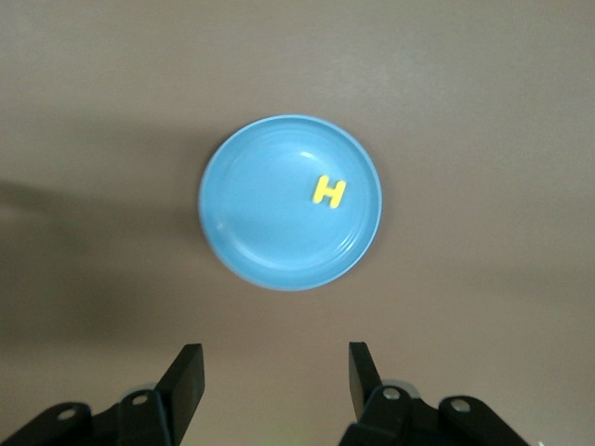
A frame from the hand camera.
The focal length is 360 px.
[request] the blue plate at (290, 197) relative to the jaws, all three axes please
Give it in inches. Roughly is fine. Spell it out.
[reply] Zero inches right; two inches up; ten inches forward
